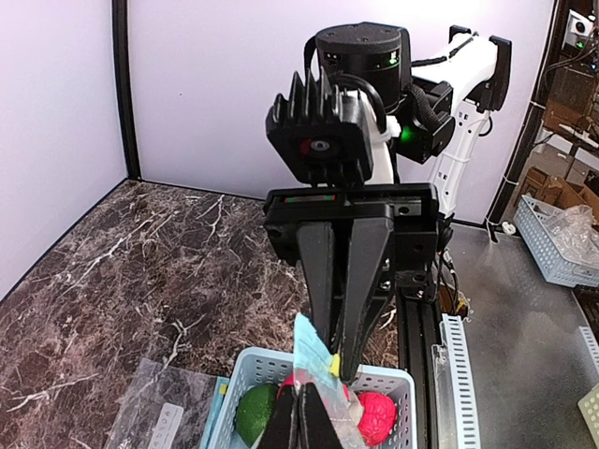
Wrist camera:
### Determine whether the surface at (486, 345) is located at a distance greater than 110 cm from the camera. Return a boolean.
false

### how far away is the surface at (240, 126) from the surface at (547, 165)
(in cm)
360.4 cm

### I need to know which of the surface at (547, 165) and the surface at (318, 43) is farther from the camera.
the surface at (547, 165)

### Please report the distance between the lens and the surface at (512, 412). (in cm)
35.5 cm

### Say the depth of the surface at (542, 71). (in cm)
50.1 cm

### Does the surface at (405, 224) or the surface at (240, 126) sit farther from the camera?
the surface at (240, 126)

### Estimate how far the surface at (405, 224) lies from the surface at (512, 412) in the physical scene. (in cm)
43.9 cm

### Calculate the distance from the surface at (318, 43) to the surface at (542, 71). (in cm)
66.4 cm

